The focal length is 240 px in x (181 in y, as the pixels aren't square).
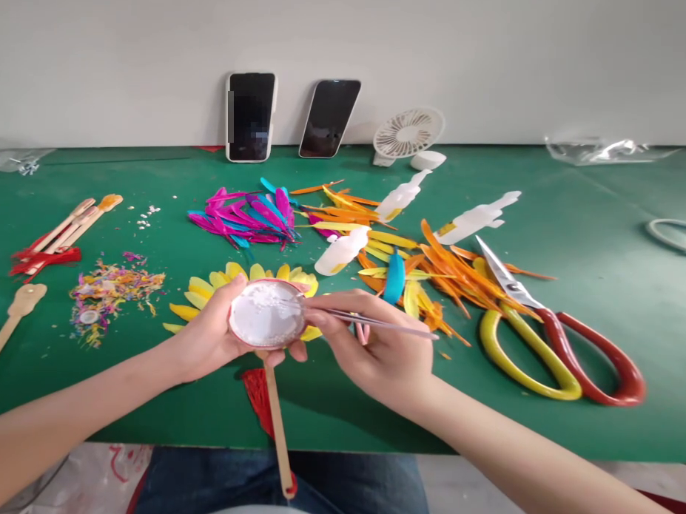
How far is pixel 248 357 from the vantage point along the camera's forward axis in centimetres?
21.8

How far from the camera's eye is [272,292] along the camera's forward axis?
0.648ft

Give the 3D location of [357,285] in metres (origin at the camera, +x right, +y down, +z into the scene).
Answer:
(0.015, 0.045, 0.326)

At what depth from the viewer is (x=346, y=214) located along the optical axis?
39.9 cm

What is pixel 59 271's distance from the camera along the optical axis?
183 millimetres

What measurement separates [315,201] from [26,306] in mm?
438

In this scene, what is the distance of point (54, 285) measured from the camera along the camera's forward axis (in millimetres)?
173

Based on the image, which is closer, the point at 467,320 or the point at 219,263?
the point at 219,263

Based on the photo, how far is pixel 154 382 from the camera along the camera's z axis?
132 millimetres

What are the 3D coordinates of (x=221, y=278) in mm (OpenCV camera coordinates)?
(-134, 36, 261)

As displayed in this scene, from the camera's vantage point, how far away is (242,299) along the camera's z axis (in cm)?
18.0

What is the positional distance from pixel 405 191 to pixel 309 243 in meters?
0.141

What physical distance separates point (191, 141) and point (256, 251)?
1.272 ft

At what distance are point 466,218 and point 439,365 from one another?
0.745ft

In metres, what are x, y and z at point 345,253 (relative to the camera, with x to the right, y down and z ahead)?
(0.002, -0.004, 0.273)

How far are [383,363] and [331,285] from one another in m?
0.153

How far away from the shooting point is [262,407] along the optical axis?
194 millimetres

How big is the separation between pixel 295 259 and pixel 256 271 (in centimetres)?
5.7

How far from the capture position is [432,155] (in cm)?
56.0
